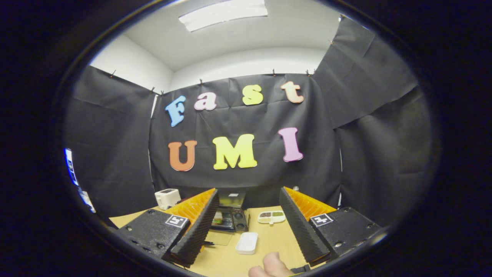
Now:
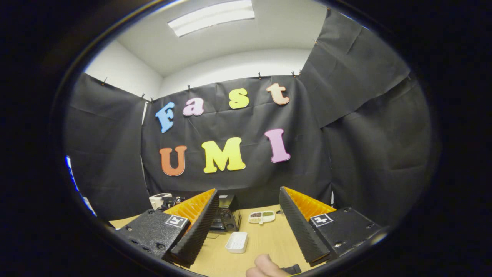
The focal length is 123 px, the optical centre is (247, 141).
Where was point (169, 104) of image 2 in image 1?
[180, 98]
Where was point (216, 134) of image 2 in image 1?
[229, 129]
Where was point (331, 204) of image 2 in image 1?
[338, 205]
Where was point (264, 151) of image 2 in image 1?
[277, 149]
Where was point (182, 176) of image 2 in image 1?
[191, 171]
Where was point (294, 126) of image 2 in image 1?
[308, 125]
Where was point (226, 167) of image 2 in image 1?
[237, 165]
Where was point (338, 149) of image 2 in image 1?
[350, 151]
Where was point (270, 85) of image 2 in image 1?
[284, 82]
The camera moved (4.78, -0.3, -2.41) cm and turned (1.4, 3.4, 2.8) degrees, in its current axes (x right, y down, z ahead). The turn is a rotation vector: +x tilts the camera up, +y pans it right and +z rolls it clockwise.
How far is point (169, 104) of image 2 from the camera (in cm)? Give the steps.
In image 1: (180, 98)
Lens distortion: too large to triangulate
Depth ≈ 104.5 cm
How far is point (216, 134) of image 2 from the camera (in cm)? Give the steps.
In image 1: (229, 129)
Lens distortion: small
Corrected for the turn = (229, 129) rotated by (-1.4, -3.4, -2.8) degrees = (221, 133)
Disparity in x = 221 - 216 = 5 px, too small to triangulate
Depth ≈ 108.1 cm
